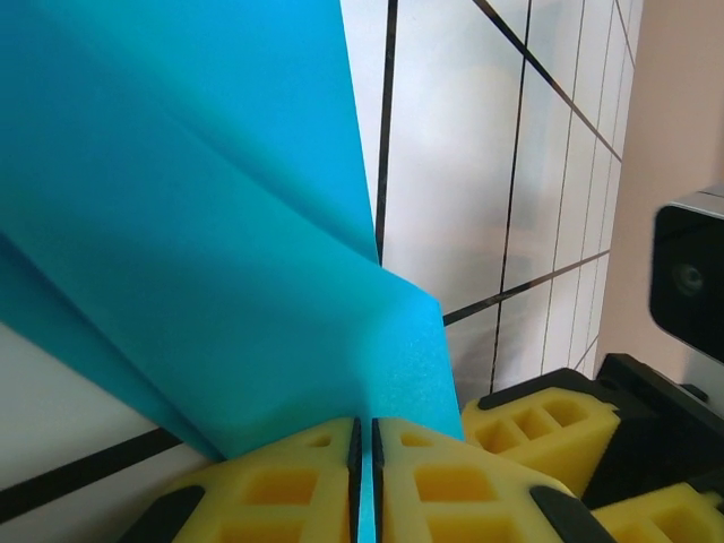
Input: How far is the paper @ column 226, row 215 from me, looking through this camera? In inches, please.
Output: 2.6 inches
Input: How far does the camera sit from the spot at pixel column 274, row 113? In inches, please.
Output: 2.8 inches
Input: Give the depth of the spot at pixel column 259, row 163 relative to the camera. In inches, please.
Output: 2.8 inches
Input: Find the depth of the spot at pixel column 442, row 413. In inches, please.
Output: 4.7 inches
Input: Checking: how far is the spot at pixel column 246, row 192 from my camera right now? In inches, please.
Output: 2.6 inches
Input: Give the depth of the spot at pixel column 224, row 261 relative to the camera. In inches, please.
Output: 2.6 inches
Input: The spot at pixel column 274, row 113 to the spot at pixel column 224, row 261, how far? In inches, please.
Output: 1.0 inches
Input: Camera distance of the spot at pixel column 172, row 485? In inches, please.
Output: 2.6 inches
